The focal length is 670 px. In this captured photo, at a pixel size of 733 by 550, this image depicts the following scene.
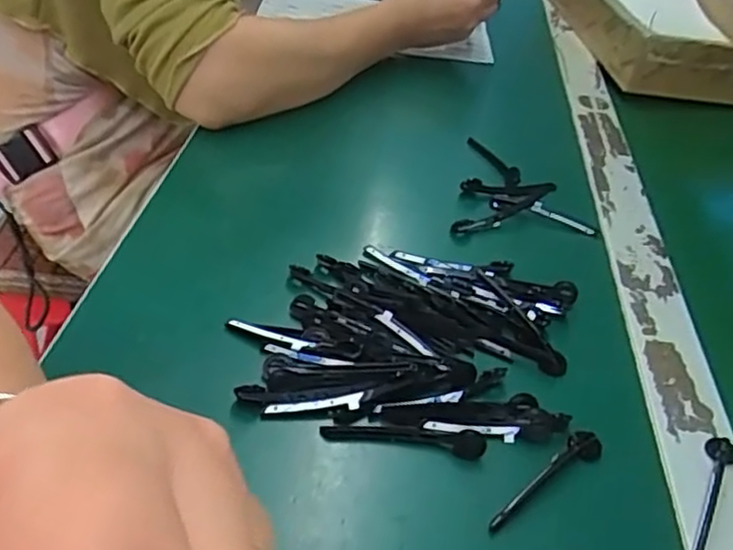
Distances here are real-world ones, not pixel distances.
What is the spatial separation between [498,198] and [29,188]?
505mm

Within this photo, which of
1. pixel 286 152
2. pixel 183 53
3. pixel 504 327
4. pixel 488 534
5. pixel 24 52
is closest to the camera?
pixel 488 534

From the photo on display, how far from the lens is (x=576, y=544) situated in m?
0.281

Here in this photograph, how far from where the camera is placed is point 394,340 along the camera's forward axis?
1.129 ft

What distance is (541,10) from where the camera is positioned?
0.760m

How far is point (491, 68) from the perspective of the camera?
0.642 m

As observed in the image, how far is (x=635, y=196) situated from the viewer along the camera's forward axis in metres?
0.490

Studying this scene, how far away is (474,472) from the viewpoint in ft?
0.982

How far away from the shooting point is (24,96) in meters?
0.654

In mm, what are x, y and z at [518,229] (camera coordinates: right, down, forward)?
(102, -31, 449)

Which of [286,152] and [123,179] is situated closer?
[286,152]

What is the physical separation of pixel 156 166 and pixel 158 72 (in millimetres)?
243

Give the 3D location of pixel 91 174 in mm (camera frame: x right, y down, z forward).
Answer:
(-286, -104, 695)

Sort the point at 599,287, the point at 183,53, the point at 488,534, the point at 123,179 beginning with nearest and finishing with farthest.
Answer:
the point at 488,534 → the point at 599,287 → the point at 183,53 → the point at 123,179

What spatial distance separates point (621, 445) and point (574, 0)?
0.565 metres

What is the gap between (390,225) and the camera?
0.492 metres

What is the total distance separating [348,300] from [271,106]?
21.4cm

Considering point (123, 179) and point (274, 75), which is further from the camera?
point (123, 179)

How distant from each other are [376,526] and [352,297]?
12.8 centimetres

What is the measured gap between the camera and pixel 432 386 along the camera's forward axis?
0.326m

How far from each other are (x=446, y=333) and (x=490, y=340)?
2.4 centimetres

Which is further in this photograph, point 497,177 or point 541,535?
point 497,177

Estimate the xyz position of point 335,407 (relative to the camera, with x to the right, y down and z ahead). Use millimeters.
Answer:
(-15, 62, 314)
